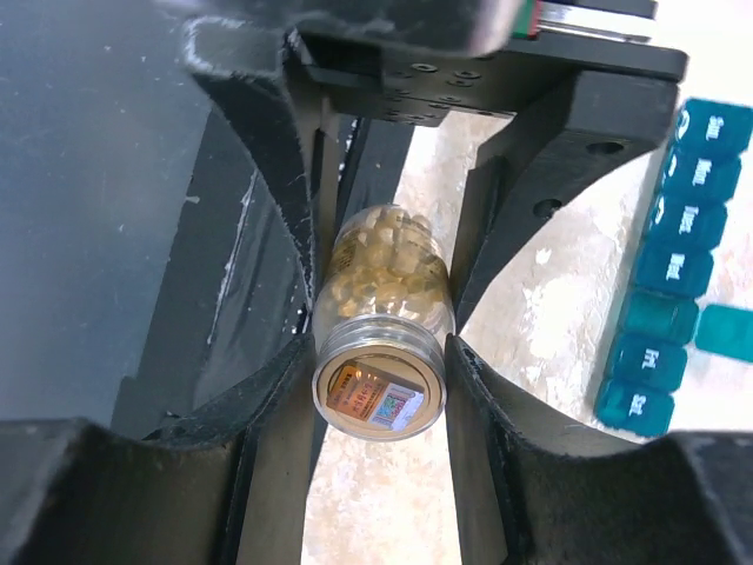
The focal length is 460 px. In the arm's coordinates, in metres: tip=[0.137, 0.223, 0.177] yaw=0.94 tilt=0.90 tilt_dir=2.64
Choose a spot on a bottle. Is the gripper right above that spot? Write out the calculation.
Bottle: pixel (382, 311)
Spot straight below the gripper: (381, 345)
Offset right in the picture ≈ 0.002 m
Offset up in the picture ≈ 0.011 m
Picture right, in the arm's axes = (cos(yaw), sin(yaw)) = (cos(0.94), sin(0.94)) = (0.590, 0.808)
Picture up, in the arm's axes = (-sin(yaw), cos(yaw)) = (-0.808, 0.590)
Move = offset right * picture right + offset up * picture up = 0.002 * (0.590, 0.808) + 0.011 * (-0.808, 0.590) = (-0.008, 0.008) m
Goal = tip + move = (0.137, 0.223) + (-0.008, 0.008) = (0.129, 0.231) m
Distance to move = sqrt((-0.008)^2 + 0.008^2) = 0.011 m
Lined up (within 0.02 m)? 0.011 < 0.02, so yes
